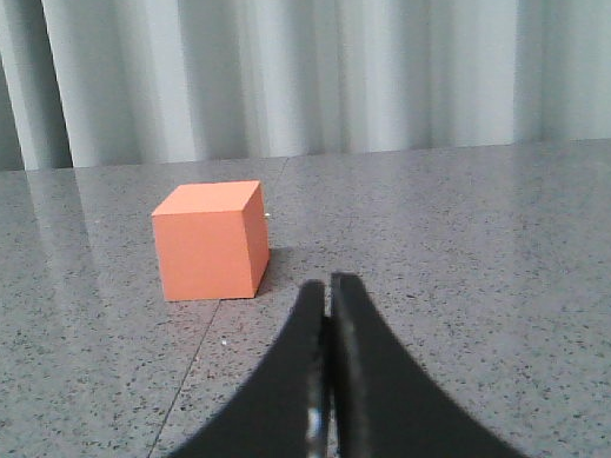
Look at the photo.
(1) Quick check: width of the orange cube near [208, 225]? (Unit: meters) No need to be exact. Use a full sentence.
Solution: The span of the orange cube near [208, 225] from edge to edge is 0.08 m.
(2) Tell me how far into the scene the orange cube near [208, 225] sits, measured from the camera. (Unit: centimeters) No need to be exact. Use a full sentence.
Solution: In camera coordinates, the orange cube near [208, 225] has a depth of 37 cm.
